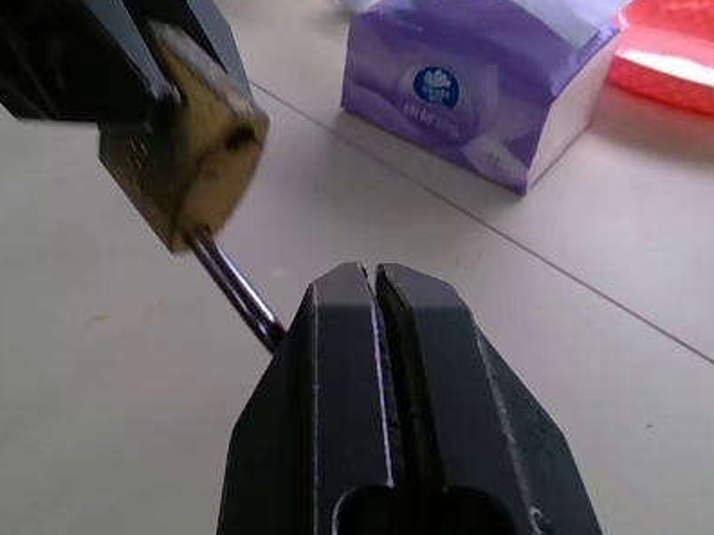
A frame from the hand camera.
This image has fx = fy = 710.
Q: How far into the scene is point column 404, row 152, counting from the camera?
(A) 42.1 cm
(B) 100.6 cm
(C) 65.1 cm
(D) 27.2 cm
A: A
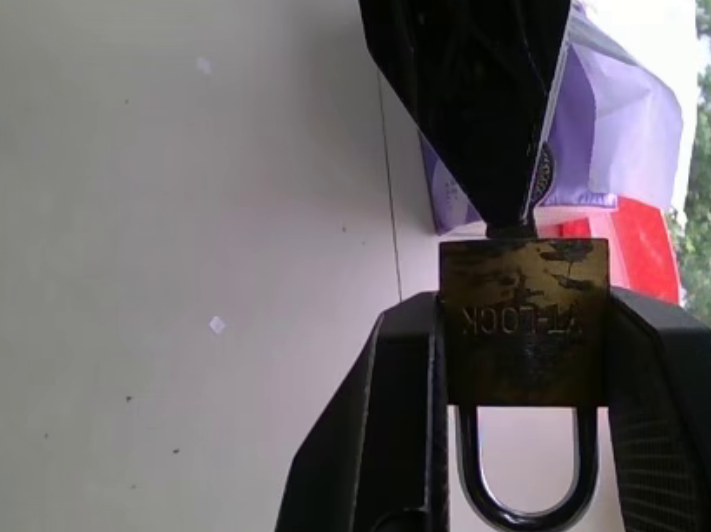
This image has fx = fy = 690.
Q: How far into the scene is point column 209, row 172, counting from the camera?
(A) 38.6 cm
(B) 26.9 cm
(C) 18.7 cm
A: B
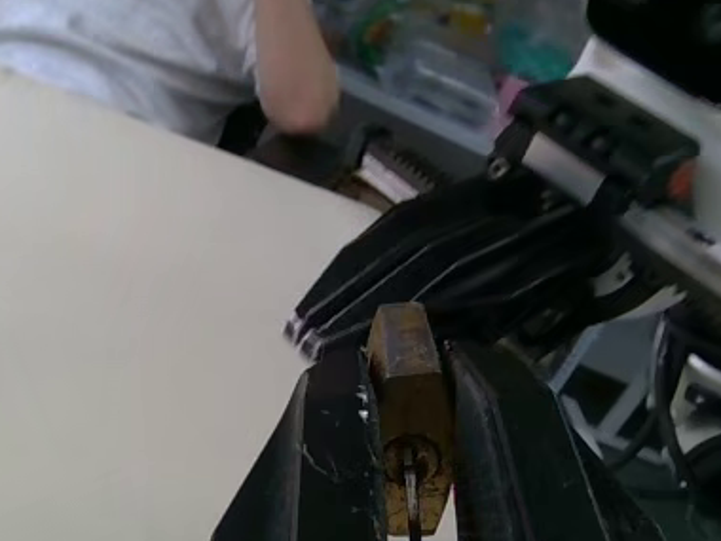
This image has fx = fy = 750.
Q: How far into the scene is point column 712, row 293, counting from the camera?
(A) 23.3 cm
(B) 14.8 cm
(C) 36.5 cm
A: B
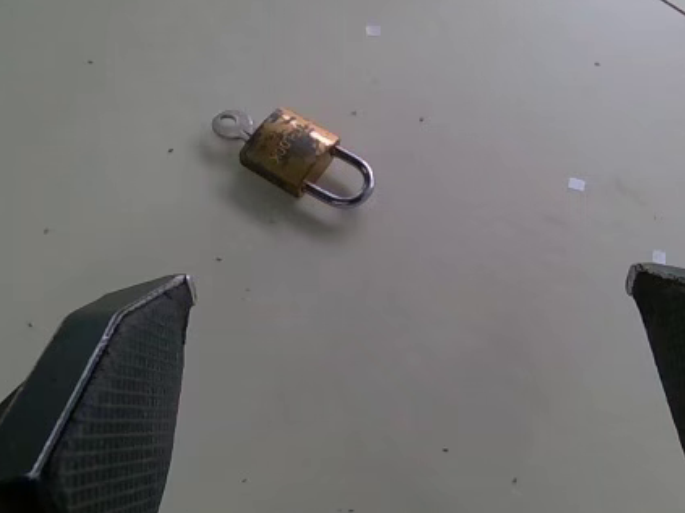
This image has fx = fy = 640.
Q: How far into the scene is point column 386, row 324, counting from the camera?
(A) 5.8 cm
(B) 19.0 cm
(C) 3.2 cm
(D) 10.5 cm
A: B
